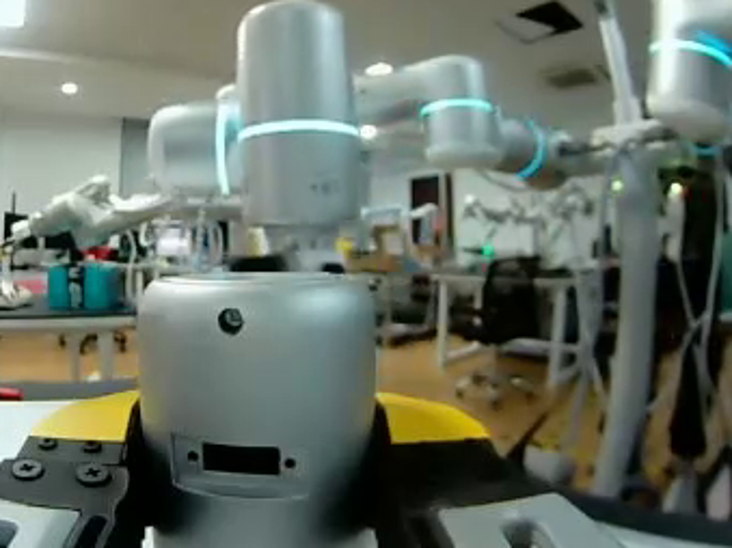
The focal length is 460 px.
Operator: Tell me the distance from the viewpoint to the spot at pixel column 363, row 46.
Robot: 11.2 ft
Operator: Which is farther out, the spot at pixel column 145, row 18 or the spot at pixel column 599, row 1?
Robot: the spot at pixel column 145, row 18
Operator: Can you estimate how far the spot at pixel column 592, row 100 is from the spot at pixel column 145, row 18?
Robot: 14.2 ft
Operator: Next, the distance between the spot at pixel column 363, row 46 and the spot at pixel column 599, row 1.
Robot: 9.6 ft
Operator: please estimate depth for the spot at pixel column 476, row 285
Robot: 12.1 ft
